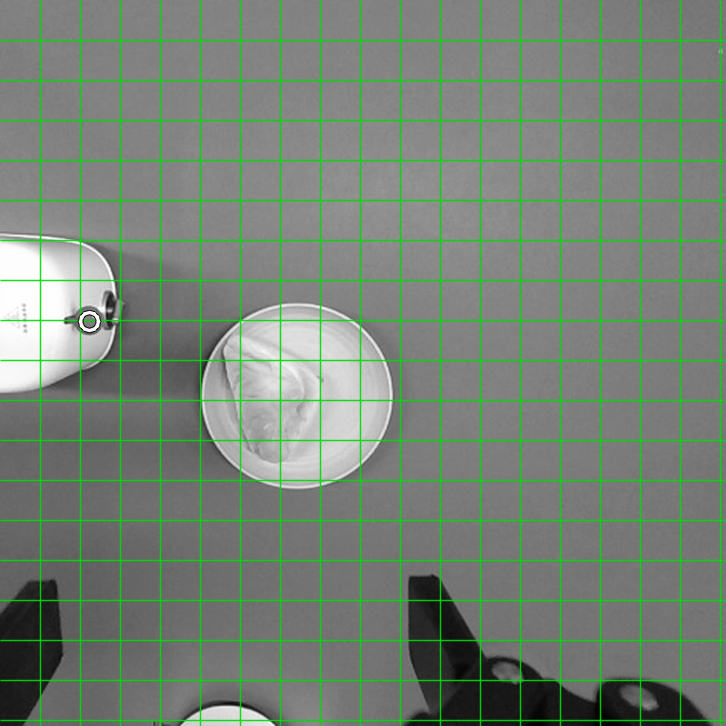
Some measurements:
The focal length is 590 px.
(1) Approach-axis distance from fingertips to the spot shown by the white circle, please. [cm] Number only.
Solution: 34.8
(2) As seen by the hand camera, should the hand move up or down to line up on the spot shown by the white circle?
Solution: up
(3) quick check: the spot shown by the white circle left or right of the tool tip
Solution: left
